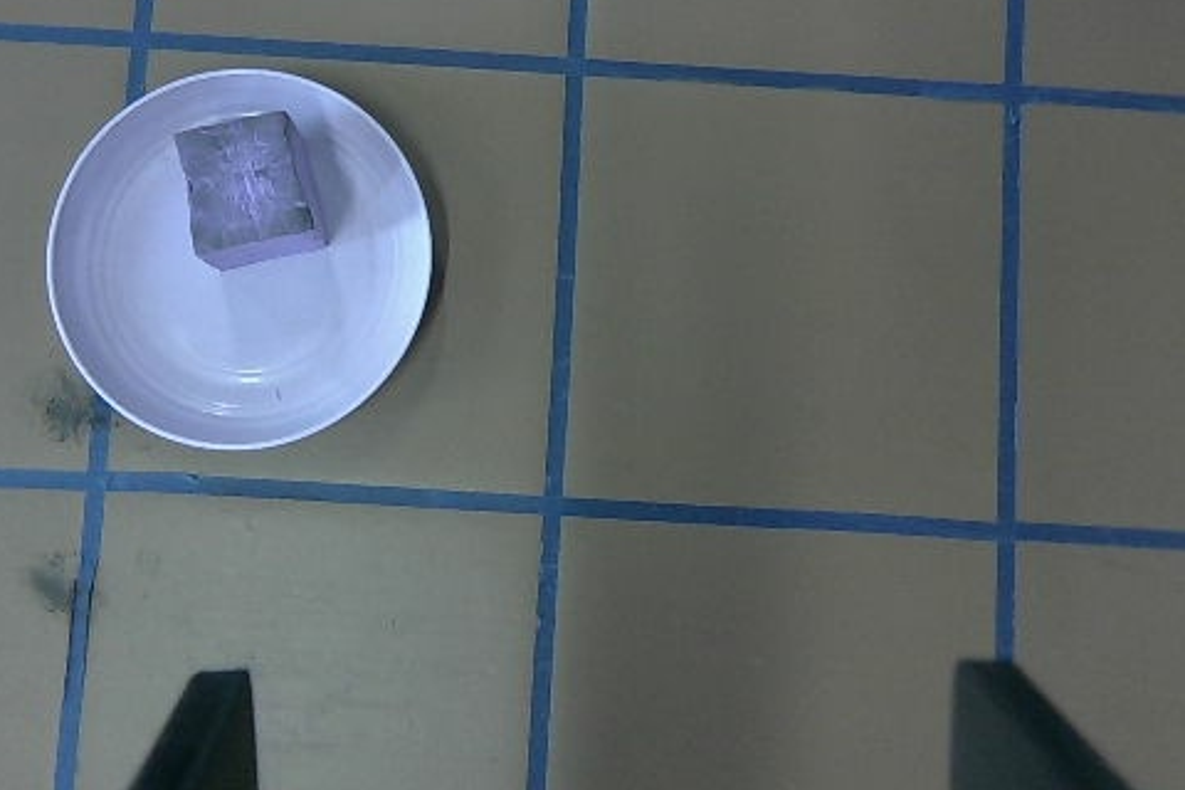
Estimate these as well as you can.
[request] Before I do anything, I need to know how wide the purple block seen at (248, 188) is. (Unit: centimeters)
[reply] About 5.9 centimeters across.
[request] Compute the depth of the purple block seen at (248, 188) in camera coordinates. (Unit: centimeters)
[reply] I'd say 55.2 centimeters.
